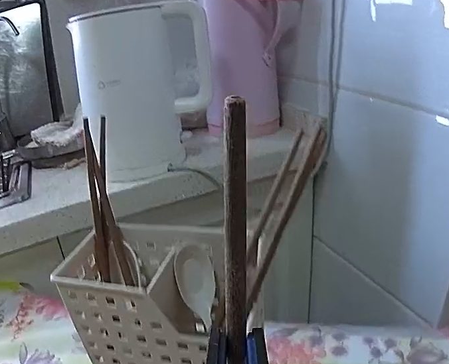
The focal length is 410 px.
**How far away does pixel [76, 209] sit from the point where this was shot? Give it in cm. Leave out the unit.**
54.2

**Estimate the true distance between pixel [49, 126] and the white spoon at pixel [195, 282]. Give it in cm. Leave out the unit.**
53.1

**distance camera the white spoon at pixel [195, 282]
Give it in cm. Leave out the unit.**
33.6

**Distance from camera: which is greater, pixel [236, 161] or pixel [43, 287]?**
pixel [43, 287]

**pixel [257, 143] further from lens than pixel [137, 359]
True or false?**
True

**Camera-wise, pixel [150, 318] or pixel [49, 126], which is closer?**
pixel [150, 318]

